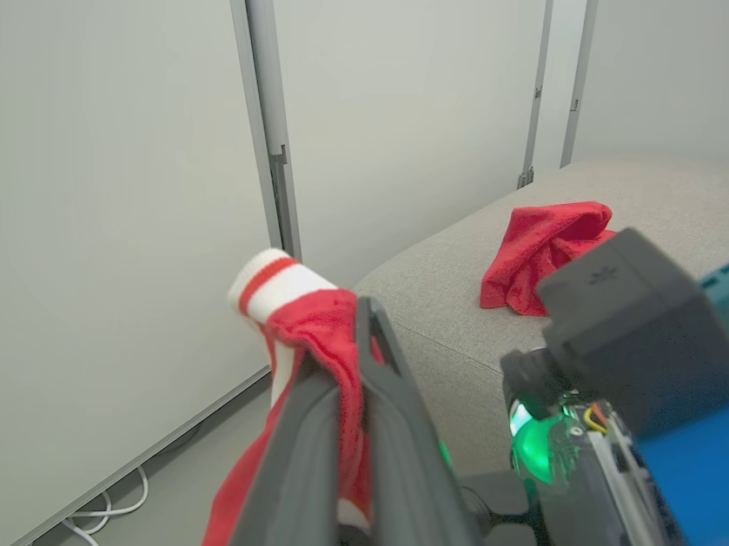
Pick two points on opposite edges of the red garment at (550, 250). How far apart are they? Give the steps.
Actual size ≈ 13.5 cm
Edges: (522, 313), (571, 203)
Size in pixels = sqrt((571 - 522)^2 + (313 - 203)^2) = 120 px
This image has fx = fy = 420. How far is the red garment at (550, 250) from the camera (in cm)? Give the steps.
Depth = focal length * actual size / size in pixels = 420 * 13.5 / 120 = 47.2 cm
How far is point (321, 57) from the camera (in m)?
0.742
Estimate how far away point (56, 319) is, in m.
0.544
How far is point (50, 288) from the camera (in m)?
0.530
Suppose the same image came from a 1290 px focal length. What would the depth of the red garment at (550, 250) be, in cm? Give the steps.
Depth = focal length * actual size / size in pixels = 1290 * 13.5 / 120 = 145.1 cm
